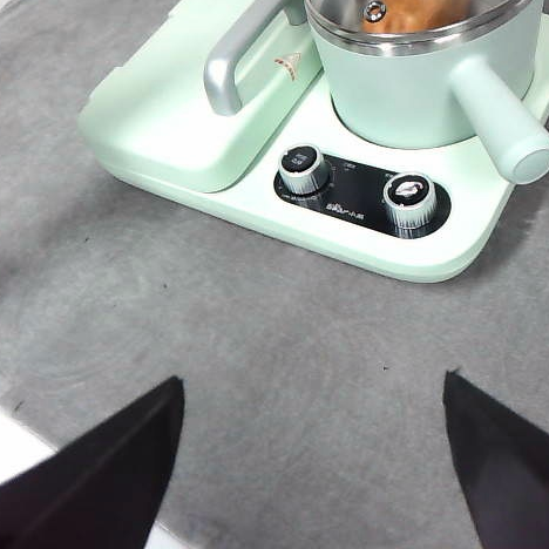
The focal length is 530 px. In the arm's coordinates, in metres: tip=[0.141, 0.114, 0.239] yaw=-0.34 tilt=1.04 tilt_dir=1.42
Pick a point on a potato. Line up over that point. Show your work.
Potato: at (414, 4)
Spot straight below the gripper: below the image
Offset right in the image ~ 0.044 m
Offset up in the image ~ 0.286 m
Image right, in the arm's axes = (cos(yaw), sin(yaw)) = (cos(-0.34), sin(-0.34)) = (0.943, -0.333)
Image up, in the arm's axes = (-sin(yaw), cos(yaw)) = (0.333, 0.943)
Move = offset right * image right + offset up * image up = 0.044 * (0.943, -0.333) + 0.286 * (0.333, 0.943) = (0.137, 0.255) m
New position = tip + move = (0.141, 0.114) + (0.137, 0.255) = (0.278, 0.369) m
Distance to move = sqrt(0.137**2 + 0.255**2) = 0.289 m
Lined up already (within 0.02 m)? 0.289 >= 0.02, so no
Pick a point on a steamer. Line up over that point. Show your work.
Steamer: at (431, 92)
Spot straight below the gripper: below the image
Offset right in the image ~ 0.044 m
Offset up in the image ~ 0.234 m
Image right, in the arm's axes = (cos(yaw), sin(yaw)) = (cos(-0.34), sin(-0.34)) = (0.943, -0.333)
Image up, in the arm's axes = (-sin(yaw), cos(yaw)) = (0.333, 0.943)
Move = offset right * image right + offset up * image up = 0.044 * (0.943, -0.333) + 0.234 * (0.333, 0.943) = (0.119, 0.206) m
New position = tip + move = (0.141, 0.114) + (0.119, 0.206) = (0.260, 0.320) m
Distance to move = sqrt(0.119**2 + 0.206**2) = 0.238 m
Lined up already (within 0.02 m)? 0.238 >= 0.02, so no
